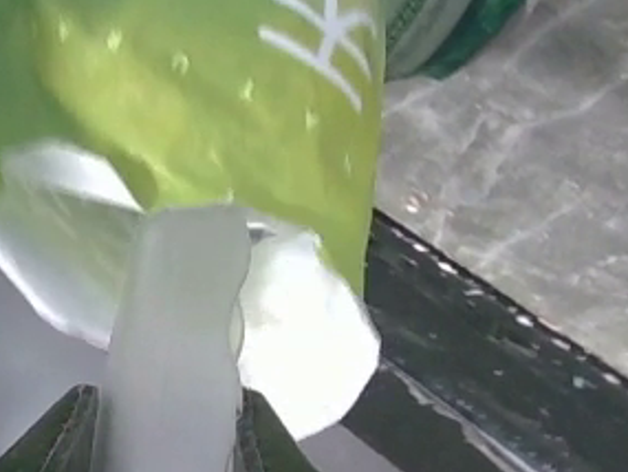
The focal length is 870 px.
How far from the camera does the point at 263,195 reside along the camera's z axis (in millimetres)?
198

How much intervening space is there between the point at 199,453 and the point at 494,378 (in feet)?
0.881

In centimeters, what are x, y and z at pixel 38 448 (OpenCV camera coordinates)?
(-3.4, 2.7, 10.4)

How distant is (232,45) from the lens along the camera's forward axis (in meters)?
0.198

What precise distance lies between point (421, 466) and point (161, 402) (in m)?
0.306

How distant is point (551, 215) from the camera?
338 millimetres

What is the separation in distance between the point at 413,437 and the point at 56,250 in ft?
0.866

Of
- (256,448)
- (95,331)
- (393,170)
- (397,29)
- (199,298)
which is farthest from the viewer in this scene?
(393,170)

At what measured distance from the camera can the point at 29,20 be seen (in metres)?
0.198

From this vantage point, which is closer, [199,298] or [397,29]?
[199,298]

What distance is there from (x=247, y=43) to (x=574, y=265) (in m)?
0.189

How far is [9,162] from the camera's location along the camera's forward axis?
18.3 centimetres

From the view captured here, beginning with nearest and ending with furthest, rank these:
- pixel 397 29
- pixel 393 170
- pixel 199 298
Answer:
pixel 199 298
pixel 397 29
pixel 393 170

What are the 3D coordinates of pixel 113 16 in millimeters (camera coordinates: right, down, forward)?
(-46, -50, 195)

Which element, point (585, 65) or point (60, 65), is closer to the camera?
point (60, 65)

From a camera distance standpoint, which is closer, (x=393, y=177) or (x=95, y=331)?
(x=95, y=331)

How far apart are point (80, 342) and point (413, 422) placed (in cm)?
24.7

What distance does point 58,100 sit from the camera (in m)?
0.195

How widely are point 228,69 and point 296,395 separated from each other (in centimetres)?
8.5

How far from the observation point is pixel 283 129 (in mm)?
201

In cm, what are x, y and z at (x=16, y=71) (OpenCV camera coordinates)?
(-6.7, -3.7, 19.2)

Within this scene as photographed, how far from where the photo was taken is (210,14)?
198mm

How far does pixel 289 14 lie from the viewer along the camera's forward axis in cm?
20.4
